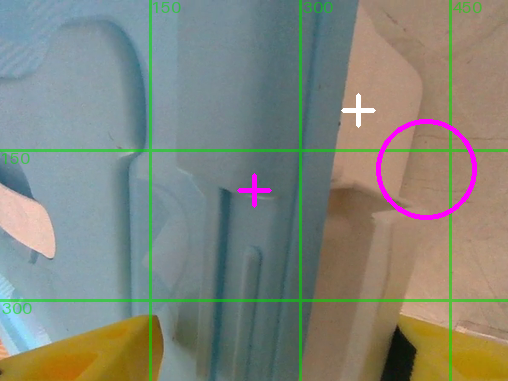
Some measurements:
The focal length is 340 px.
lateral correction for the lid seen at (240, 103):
Left: 0.5 centimetres
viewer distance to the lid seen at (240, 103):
6.0 centimetres
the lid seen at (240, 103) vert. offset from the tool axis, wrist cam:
Up: 6.2 centimetres
